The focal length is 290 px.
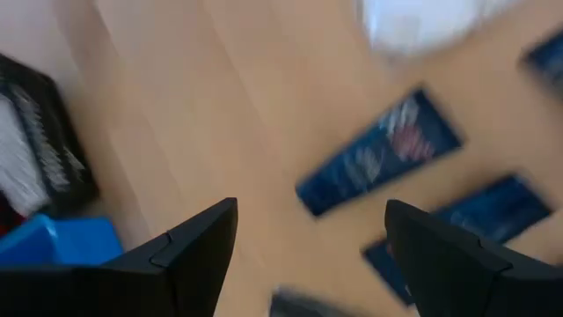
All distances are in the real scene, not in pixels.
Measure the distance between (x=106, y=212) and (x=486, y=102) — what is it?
323mm

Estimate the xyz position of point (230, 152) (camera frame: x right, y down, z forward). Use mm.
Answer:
(-43, -7, 228)

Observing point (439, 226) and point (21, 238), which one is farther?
point (21, 238)

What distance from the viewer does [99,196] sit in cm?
27.4

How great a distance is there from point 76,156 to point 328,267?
0.243m

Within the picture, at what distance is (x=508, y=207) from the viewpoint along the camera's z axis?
149 mm

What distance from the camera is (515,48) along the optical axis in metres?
0.164

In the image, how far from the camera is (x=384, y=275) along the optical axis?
189 millimetres

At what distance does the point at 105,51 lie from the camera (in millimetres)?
267

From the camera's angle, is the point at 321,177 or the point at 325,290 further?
the point at 325,290

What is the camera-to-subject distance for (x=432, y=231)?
7.7cm

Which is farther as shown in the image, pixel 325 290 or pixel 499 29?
pixel 325 290

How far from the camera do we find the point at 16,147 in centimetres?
26.2

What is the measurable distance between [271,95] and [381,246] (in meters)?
0.132

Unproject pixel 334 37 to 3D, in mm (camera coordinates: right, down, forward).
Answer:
(35, -86, 198)

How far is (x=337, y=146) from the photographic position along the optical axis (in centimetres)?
20.1

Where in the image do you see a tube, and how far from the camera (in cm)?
[379,162], 17.5 cm

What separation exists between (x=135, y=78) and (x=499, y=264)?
0.931ft
